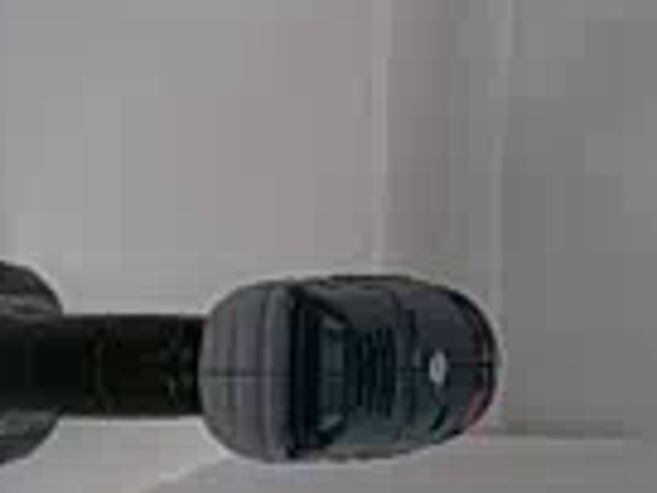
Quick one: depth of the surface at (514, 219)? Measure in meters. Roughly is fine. Maybe 0.99 m.
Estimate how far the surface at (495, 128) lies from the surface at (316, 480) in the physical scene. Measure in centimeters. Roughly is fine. The distance is about 57 cm.
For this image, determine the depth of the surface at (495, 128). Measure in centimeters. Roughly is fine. 100 cm.
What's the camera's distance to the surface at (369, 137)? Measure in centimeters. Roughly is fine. 97 cm from the camera.
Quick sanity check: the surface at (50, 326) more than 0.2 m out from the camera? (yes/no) yes
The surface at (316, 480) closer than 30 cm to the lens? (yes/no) no
